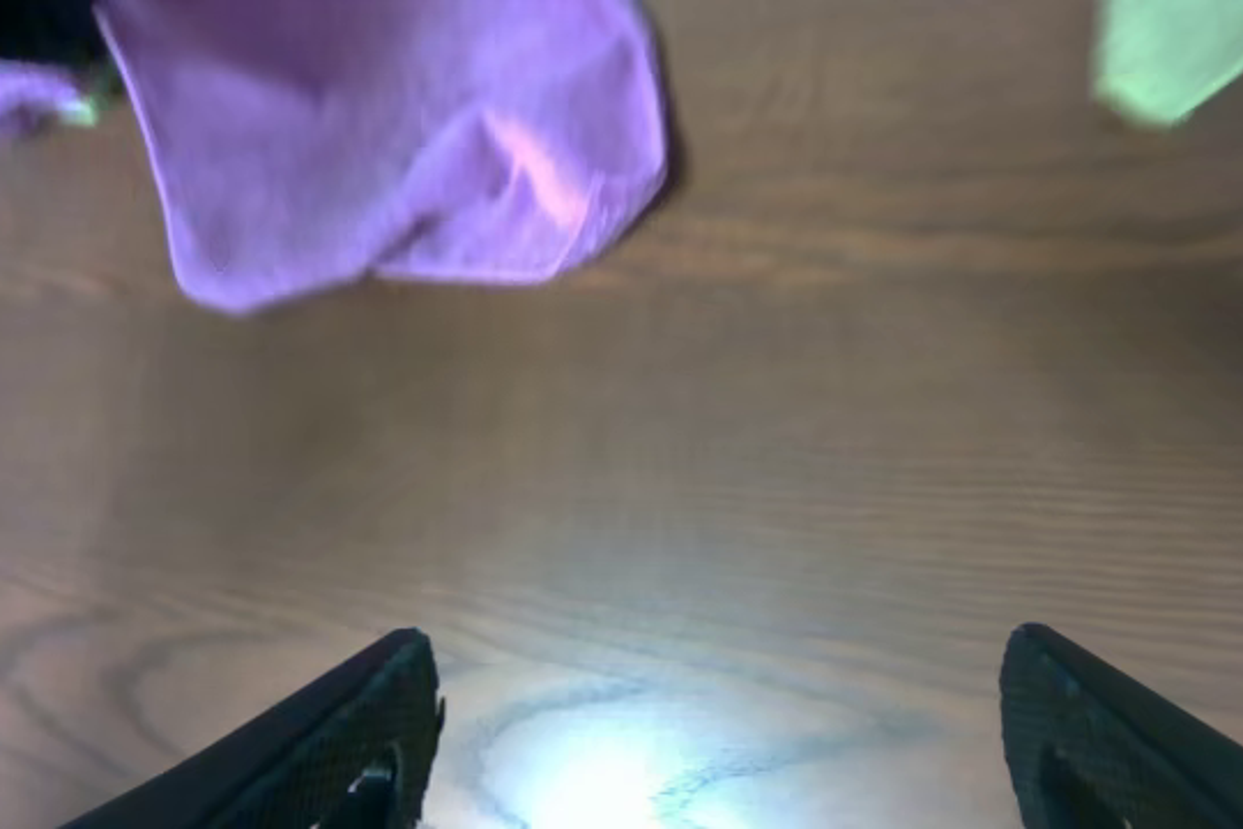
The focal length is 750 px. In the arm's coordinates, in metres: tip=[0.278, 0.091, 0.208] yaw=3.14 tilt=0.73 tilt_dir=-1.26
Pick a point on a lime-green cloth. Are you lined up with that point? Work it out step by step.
Lime-green cloth: pixel (1179, 44)
Where the gripper would land, going straight down: (855, 633)
Error right in the image ≈ 0.142 m
Error up in the image ≈ 0.230 m
Image right, in the arm's axes = (cos(yaw), sin(yaw)) = (cos(3.14), sin(3.14)) = (-1.000, 0.002)
Image up, in the arm's axes = (-sin(yaw), cos(yaw)) = (-0.002, -1.000)
Move = error right * image right + error up * image up = 0.142 * (-1.000, 0.002) + 0.230 * (-0.002, -1.000) = (-0.142, -0.230) m
New position = tip + move = (0.278, 0.091) + (-0.142, -0.230) = (0.136, -0.139) m
Length of the move = sqrt((-0.142)^2 + (-0.230)^2) = 0.270 m
Lined up (within 0.02 m)? 0.270 >= 0.02, so no
